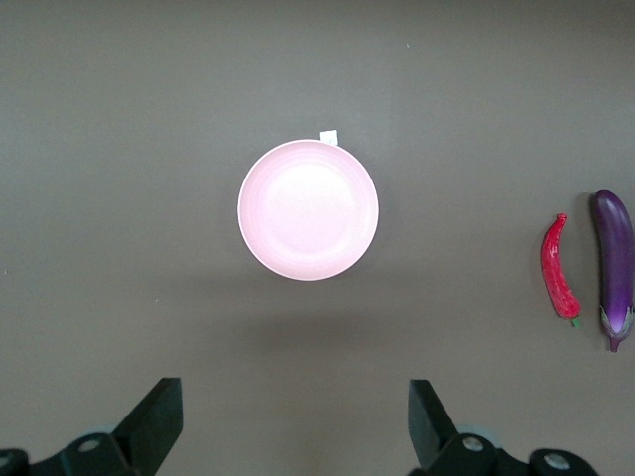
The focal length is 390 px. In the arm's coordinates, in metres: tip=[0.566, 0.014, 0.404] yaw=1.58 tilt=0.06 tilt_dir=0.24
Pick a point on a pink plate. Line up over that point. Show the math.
Pink plate: at (308, 198)
Where the gripper would land: (309, 243)
Error right in the picture ≈ -0.001 m
Error up in the picture ≈ 0.065 m
Picture right, in the arm's axes = (cos(yaw), sin(yaw)) = (cos(1.58), sin(1.58)) = (-0.009, 1.000)
Picture up, in the arm's axes = (-sin(yaw), cos(yaw)) = (-1.000, -0.009)
Move = error right × picture right + error up × picture up = -0.001 × (-0.009, 1.000) + 0.065 × (-1.000, -0.009) = (-0.065, -0.002) m
New position = tip + move = (0.566, 0.014) + (-0.065, -0.002) = (0.501, 0.012) m
Distance to move = √((-0.065)² + (-0.002)²) = 0.065 m
Lined up before the move (within 0.02 m)? 0.065 ≥ 0.02, so no
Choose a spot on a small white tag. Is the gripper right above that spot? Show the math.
Small white tag: at (327, 136)
Where the gripper would land: (309, 243)
Error right in the picture ≈ 0.029 m
Error up in the picture ≈ 0.154 m
Picture right, in the arm's axes = (cos(yaw), sin(yaw)) = (cos(1.58), sin(1.58)) = (-0.009, 1.000)
Picture up, in the arm's axes = (-sin(yaw), cos(yaw)) = (-1.000, -0.009)
Move = error right × picture right + error up × picture up = 0.029 × (-0.009, 1.000) + 0.154 × (-1.000, -0.009) = (-0.154, 0.028) m
New position = tip + move = (0.566, 0.014) + (-0.154, 0.028) = (0.412, 0.042) m
Distance to move = √((-0.154)² + 0.028²) = 0.157 m
Lined up (within 0.02 m)? 0.157 ≥ 0.02, so no
